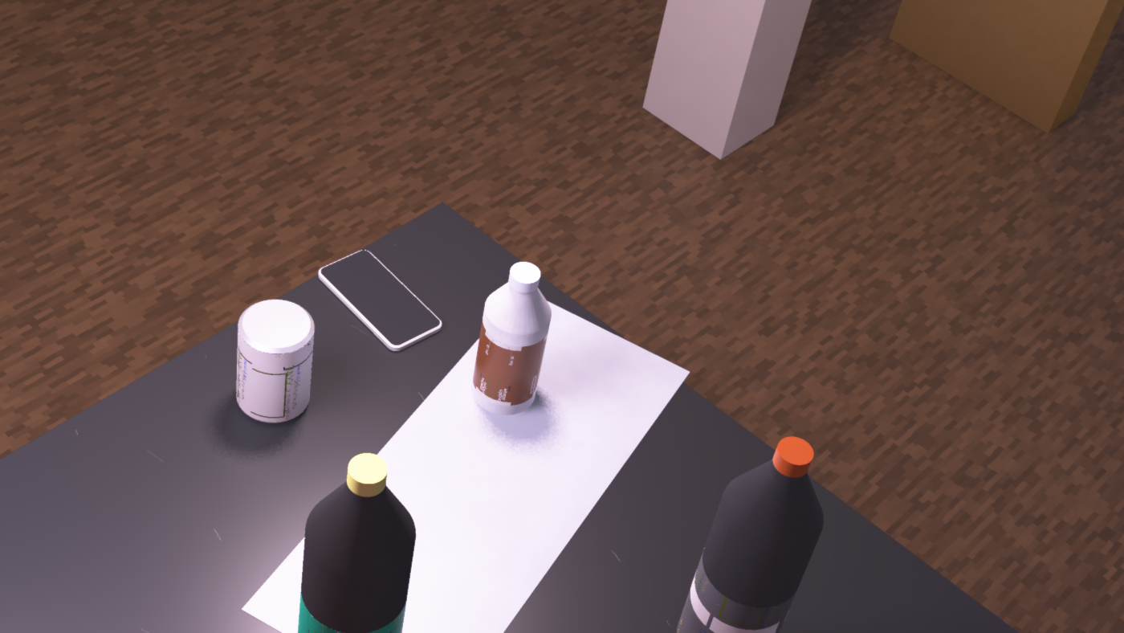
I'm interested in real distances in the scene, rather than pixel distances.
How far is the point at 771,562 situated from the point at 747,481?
70mm

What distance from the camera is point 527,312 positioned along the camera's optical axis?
1.688 m

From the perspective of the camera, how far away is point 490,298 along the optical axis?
1710 millimetres

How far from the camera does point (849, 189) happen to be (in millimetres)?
3124

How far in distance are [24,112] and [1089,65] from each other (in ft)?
6.496

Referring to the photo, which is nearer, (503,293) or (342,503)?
(342,503)

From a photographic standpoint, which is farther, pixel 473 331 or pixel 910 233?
pixel 910 233

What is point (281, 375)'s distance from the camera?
5.475ft

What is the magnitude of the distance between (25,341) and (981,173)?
1758mm

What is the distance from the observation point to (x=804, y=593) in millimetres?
1671

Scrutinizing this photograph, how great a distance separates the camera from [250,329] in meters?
1.657

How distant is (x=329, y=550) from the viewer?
1.321 metres

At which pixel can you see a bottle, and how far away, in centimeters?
[357,556], 131.6 centimeters

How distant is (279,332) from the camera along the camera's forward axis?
5.448 ft

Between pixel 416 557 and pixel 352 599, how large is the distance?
288 millimetres

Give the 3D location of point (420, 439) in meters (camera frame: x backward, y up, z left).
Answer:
(-1.736, -0.125, 0.145)

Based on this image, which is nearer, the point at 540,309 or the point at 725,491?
the point at 725,491

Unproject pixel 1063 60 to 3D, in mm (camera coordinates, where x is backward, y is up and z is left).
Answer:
(-3239, 487, -954)
